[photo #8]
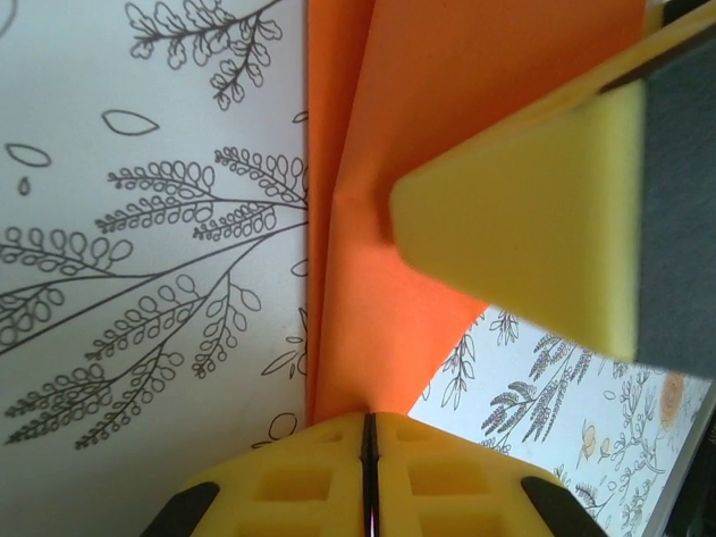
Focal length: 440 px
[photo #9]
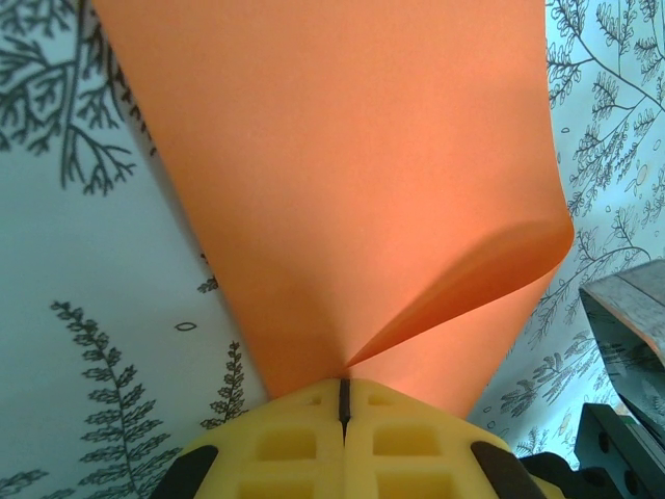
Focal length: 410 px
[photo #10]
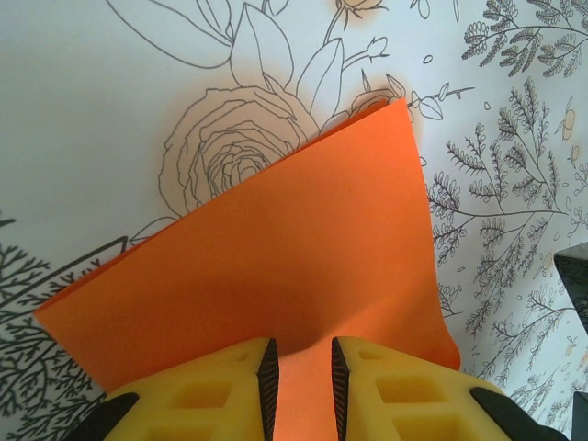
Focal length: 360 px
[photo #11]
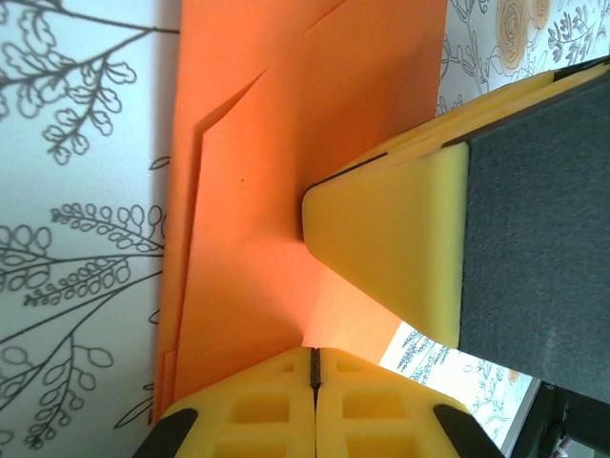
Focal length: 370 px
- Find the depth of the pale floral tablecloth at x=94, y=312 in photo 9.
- 57 millimetres
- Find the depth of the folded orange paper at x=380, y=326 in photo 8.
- 90 millimetres
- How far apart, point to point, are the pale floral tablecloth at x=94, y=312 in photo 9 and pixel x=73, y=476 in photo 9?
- 28 millimetres
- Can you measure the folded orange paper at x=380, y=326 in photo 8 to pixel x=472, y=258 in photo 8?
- 30 millimetres
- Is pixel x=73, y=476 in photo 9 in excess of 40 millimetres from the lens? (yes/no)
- yes
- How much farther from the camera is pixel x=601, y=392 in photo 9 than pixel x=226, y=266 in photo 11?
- 169 millimetres
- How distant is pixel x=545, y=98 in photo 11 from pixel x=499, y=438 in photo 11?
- 263 millimetres
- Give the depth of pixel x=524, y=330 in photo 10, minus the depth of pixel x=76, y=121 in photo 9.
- 134 millimetres
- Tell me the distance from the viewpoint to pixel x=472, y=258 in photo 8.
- 66 millimetres
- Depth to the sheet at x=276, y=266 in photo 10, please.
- 88 millimetres
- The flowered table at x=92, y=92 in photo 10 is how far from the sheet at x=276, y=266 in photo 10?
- 52 millimetres
